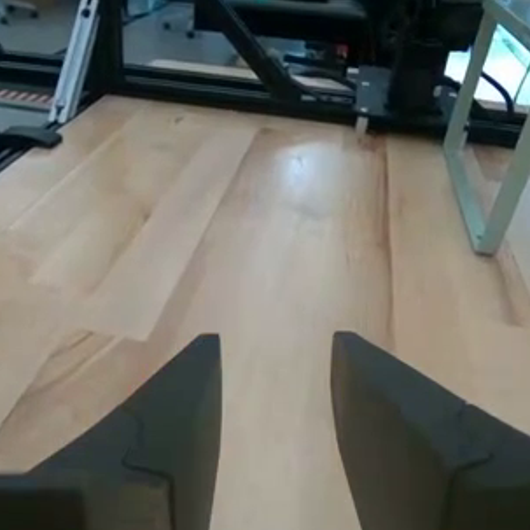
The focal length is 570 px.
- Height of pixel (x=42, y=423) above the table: 0 in
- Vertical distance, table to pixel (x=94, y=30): 3 in
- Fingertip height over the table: 6 in
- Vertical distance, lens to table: 9 in
